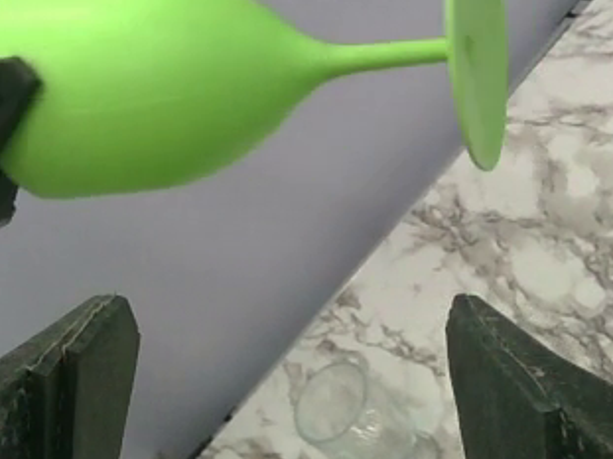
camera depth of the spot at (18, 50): 25.2 centimetres
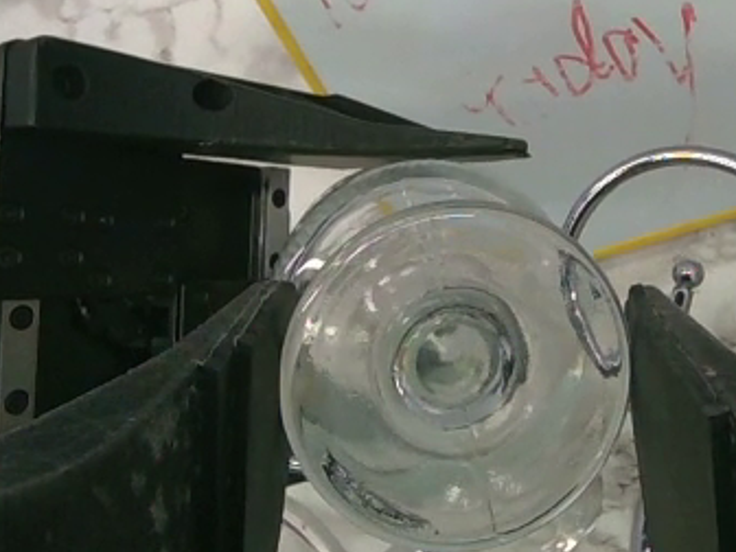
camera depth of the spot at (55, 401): 22.5 centimetres
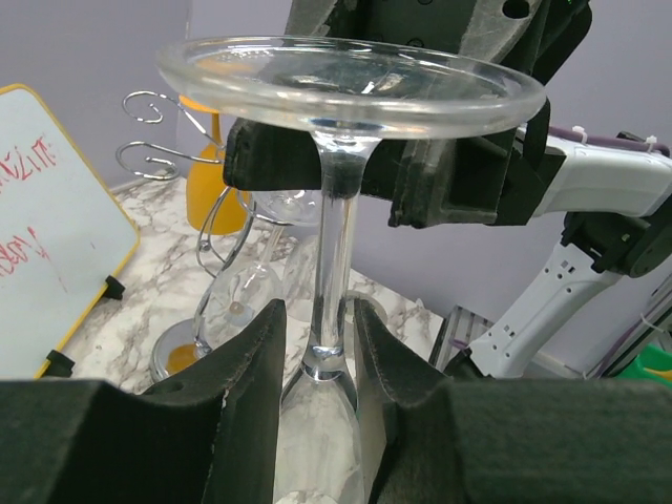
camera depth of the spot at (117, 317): 60.4 centimetres
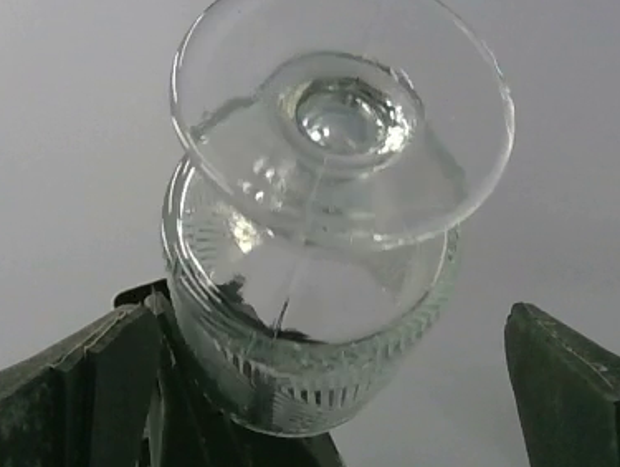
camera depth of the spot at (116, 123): 56.4 centimetres
